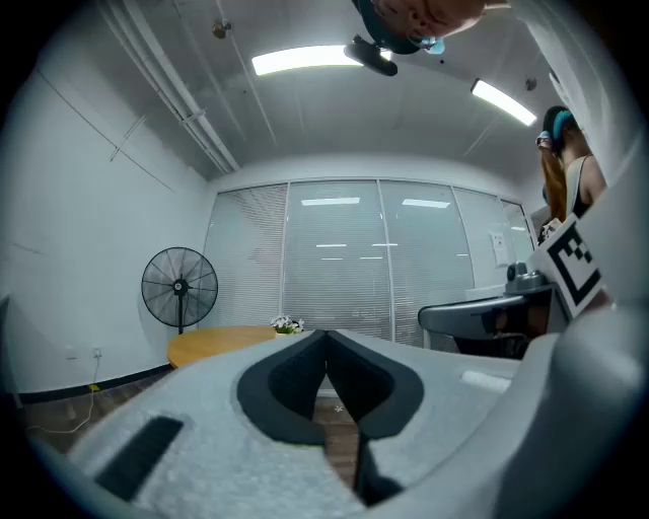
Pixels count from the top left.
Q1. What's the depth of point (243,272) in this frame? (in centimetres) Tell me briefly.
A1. Point (243,272) appears at a camera distance of 155.5 centimetres.

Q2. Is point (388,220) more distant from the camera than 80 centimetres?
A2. yes

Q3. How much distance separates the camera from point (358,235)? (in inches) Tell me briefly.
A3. Along the camera's viewing axis, point (358,235) is 62.0 inches out.

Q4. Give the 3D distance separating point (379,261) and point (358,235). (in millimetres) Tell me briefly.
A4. The Euclidean distance from point (379,261) to point (358,235) measures 343 millimetres.

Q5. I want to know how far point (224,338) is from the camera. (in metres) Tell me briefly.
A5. Point (224,338) appears at a camera distance of 0.812 metres.

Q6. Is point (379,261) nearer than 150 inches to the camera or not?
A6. yes

